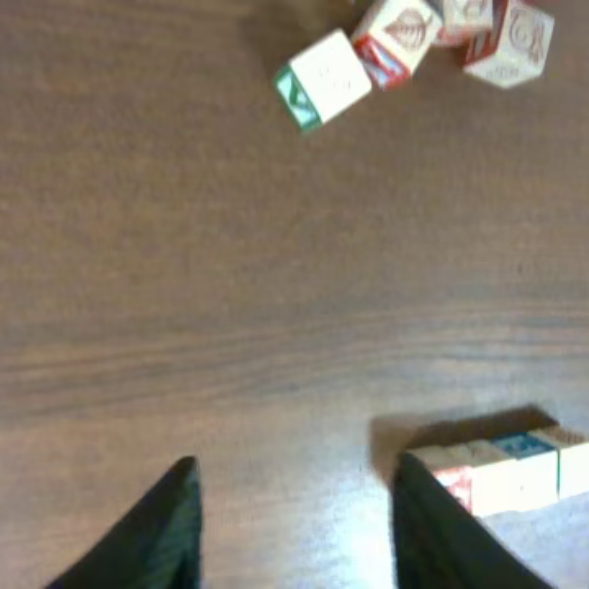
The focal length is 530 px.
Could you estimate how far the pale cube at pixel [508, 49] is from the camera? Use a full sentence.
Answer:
From the lens, the pale cube at pixel [508, 49] is about 10.4 inches away.
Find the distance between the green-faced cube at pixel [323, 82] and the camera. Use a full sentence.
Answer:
Judging by eye, the green-faced cube at pixel [323, 82] is 9.4 inches from the camera.
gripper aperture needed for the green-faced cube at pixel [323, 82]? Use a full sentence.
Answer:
A grasp on the green-faced cube at pixel [323, 82] requires a jaw opening of about 1.5 inches.
